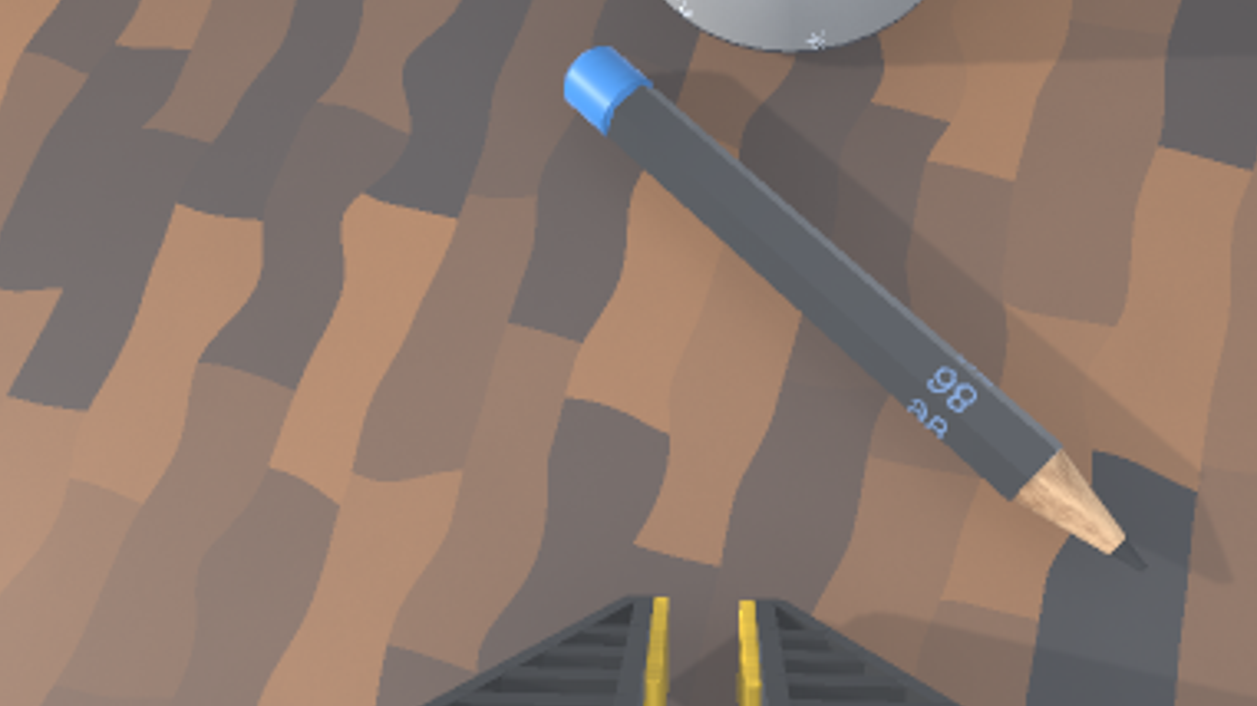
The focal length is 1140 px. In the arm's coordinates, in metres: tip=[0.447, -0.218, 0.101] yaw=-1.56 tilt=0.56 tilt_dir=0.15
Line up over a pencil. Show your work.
Pencil: at (842, 301)
Spot straight below the gripper: (706, 646)
Offset right in the picture ~ 0.019 m
Offset up in the picture ~ 0.046 m
Picture right, in the arm's axes = (cos(yaw), sin(yaw)) = (cos(-1.56), sin(-1.56)) = (0.011, -1.000)
Picture up, in the arm's axes = (-sin(yaw), cos(yaw)) = (1.000, 0.011)
Move = offset right * picture right + offset up * picture up = 0.019 * (0.011, -1.000) + 0.046 * (1.000, 0.011) = (0.046, -0.018) m
New position = tip + move = (0.447, -0.218) + (0.046, -0.018) = (0.493, -0.236) m
Length of the move = sqrt(0.046**2 + (-0.018)**2) = 0.049 m
Lined up before the move (within 0.02 m)? 0.049 >= 0.02, so no
